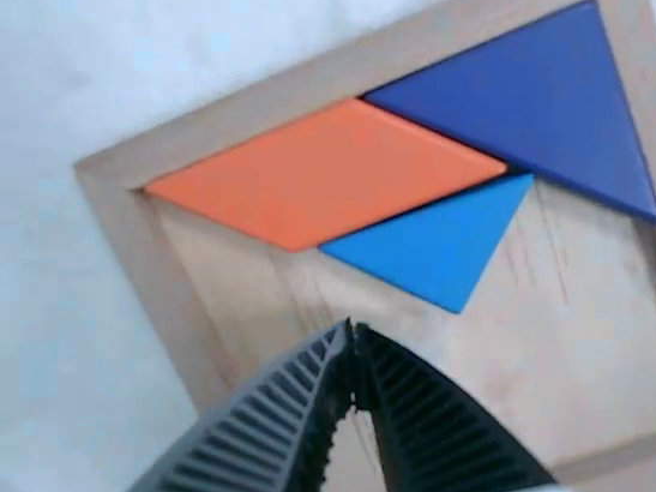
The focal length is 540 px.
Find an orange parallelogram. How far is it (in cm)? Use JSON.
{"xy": [323, 172], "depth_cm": 11.1}
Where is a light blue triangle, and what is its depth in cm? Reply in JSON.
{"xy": [439, 245], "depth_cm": 11.3}
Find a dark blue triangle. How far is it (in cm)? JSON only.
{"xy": [540, 101], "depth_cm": 10.8}
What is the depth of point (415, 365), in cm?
10.9
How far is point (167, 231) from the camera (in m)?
0.119
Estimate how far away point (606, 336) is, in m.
0.125
